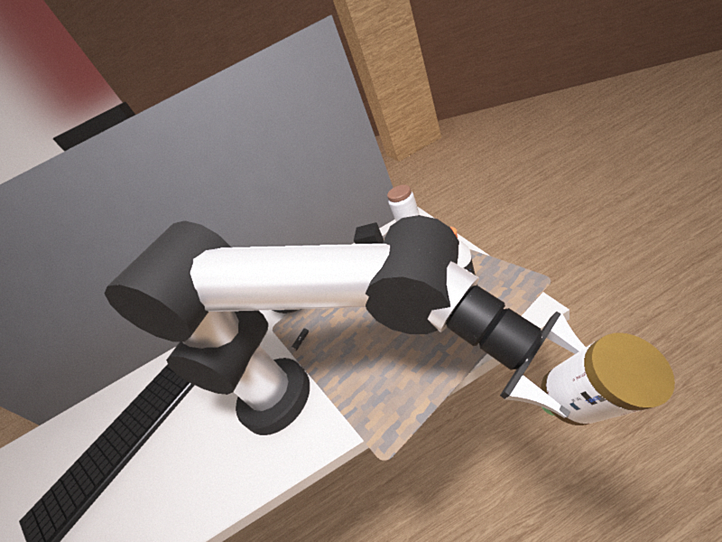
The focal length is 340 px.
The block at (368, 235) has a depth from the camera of 33 inches.
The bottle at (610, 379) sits 12 inches from the camera.
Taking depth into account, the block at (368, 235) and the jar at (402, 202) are 5 inches apart.
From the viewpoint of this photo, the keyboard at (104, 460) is 27 inches away.
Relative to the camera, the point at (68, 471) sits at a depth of 27 inches.
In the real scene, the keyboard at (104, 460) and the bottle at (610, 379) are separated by 34 inches, point to point.
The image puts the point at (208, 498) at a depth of 22 inches.
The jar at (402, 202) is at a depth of 33 inches.
